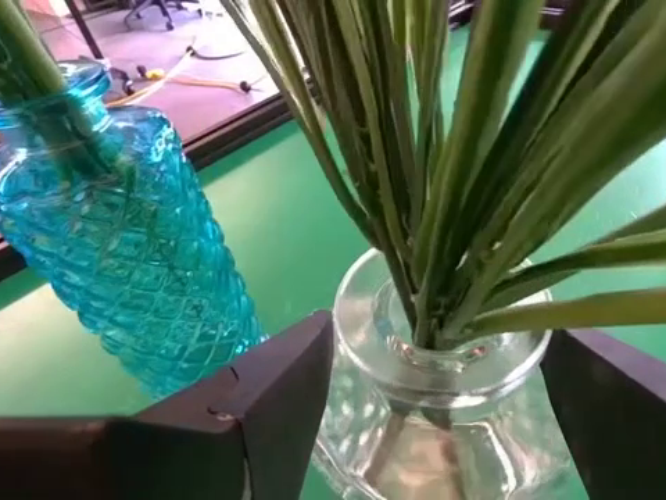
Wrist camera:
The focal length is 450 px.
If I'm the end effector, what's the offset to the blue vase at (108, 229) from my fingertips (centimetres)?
8.9 centimetres to the left, then 2.0 centimetres up, then 2.0 centimetres forward
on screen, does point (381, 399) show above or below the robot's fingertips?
below
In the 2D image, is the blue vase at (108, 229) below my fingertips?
no
